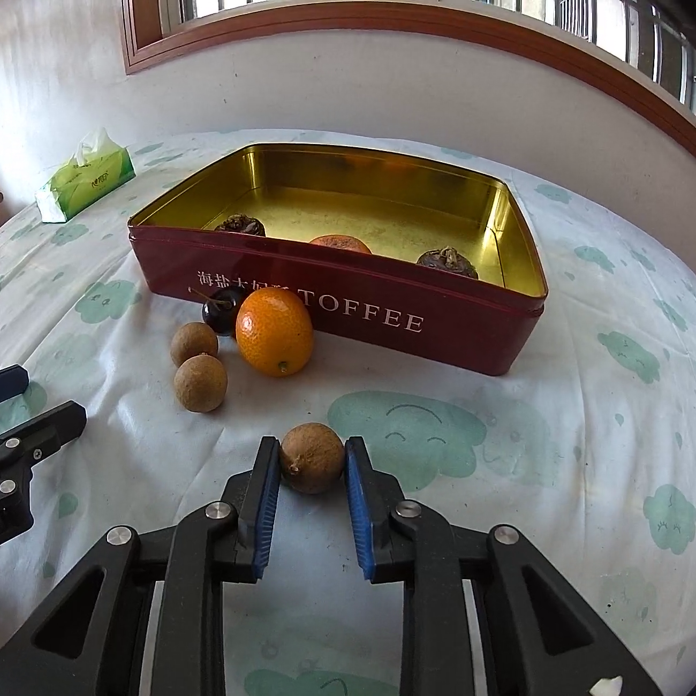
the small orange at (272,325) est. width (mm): 34
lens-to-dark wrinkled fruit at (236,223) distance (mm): 199
